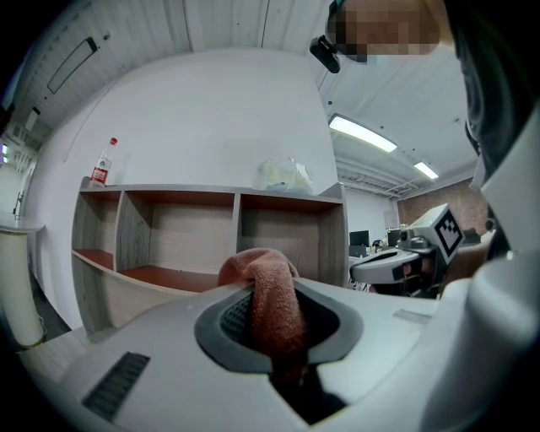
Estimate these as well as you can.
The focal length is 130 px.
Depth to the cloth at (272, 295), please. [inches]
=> 3.4 inches
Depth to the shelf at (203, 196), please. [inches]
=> 10.7 inches
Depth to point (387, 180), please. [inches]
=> 119.1 inches
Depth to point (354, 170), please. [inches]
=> 106.3 inches
